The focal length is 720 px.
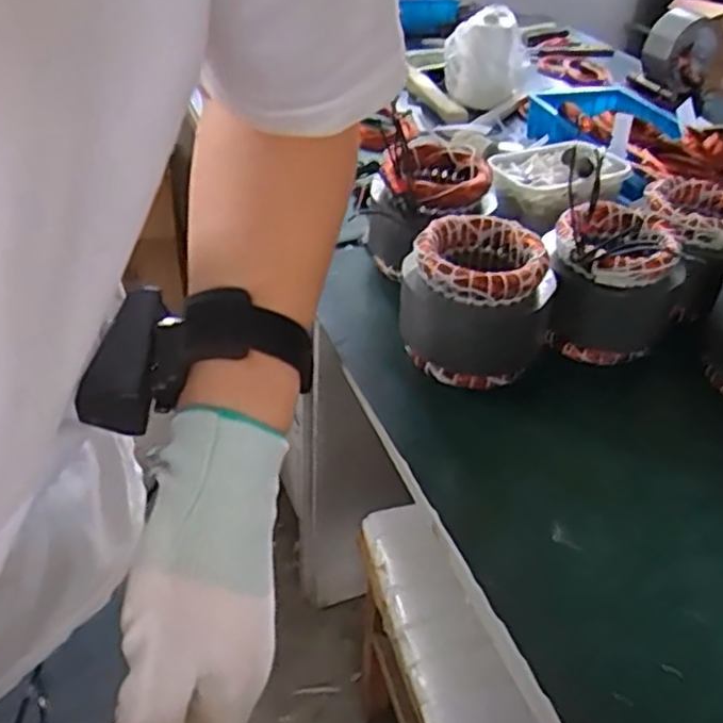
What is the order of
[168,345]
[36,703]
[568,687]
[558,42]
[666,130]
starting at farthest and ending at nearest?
[558,42], [666,130], [568,687], [36,703], [168,345]

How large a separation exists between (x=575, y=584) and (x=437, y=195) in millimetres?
463

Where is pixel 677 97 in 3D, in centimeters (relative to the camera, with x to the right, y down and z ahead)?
(66.3, -55.4, 145.4)

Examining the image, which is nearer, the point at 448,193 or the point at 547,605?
the point at 547,605

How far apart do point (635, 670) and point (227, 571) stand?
1.167 ft

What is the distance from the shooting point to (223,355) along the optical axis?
326 mm

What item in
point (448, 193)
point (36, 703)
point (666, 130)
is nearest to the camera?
point (36, 703)

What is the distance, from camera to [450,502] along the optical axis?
0.633 metres

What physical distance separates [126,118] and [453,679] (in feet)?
2.357

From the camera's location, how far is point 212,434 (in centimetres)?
30.6

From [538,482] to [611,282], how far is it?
0.706ft

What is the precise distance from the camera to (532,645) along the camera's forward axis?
20.49 inches

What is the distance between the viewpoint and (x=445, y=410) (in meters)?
0.739

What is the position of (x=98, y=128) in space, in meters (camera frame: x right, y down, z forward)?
(-0.078, -0.069, 0.218)

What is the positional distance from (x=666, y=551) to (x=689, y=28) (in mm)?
1484

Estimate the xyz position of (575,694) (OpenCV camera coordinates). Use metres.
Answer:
(0.149, 0.232, 0.494)

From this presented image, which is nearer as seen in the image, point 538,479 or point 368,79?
point 368,79

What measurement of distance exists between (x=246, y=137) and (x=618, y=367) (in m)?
0.574

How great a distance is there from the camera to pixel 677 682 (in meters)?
0.500

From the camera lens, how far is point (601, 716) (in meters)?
0.483

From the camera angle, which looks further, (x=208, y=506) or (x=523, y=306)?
(x=523, y=306)

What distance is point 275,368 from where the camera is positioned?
324 mm

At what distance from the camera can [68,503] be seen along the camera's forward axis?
38.0 cm
